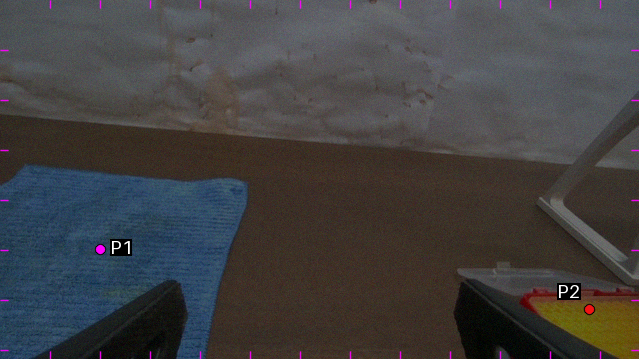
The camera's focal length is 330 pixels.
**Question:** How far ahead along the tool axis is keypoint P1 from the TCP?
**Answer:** 171mm along the approach axis.

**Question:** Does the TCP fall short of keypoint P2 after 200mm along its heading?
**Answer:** No.

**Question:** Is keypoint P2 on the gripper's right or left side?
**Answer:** It's right for keypoint P2.

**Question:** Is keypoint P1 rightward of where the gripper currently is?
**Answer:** No.

